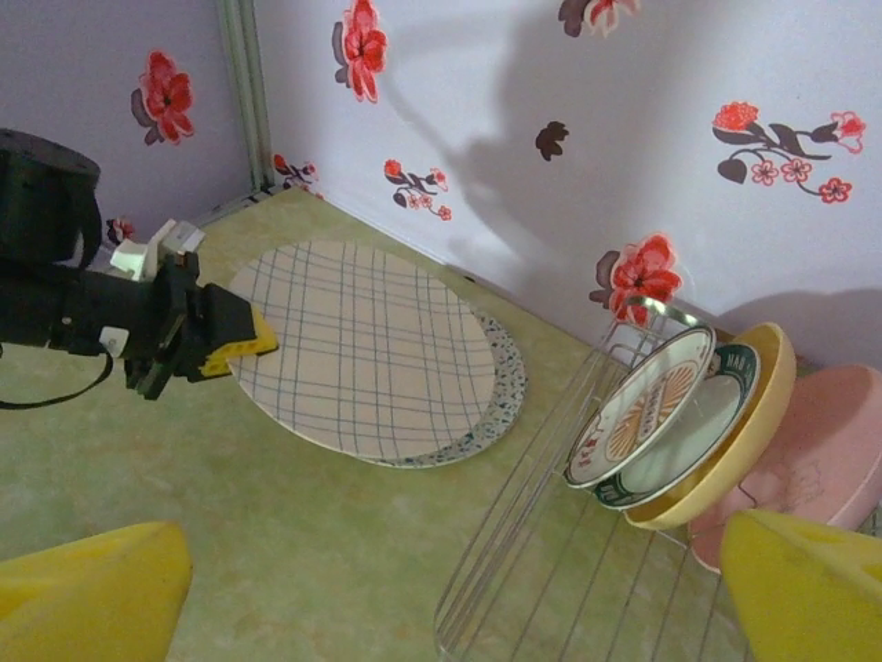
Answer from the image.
(1) How wide must the gripper open to fit around the patterned plate located at <381, 373>?
Solution: 20.2 cm.
(2) For my depth test, please say which of the dish rack located at <556, 579> and the speckled plate located at <510, 389> is the farther object.
Solution: The speckled plate.
(3) How far is the patterned plate located at <381, 373> from where the picture was taken?
Solution: 47.3 cm.
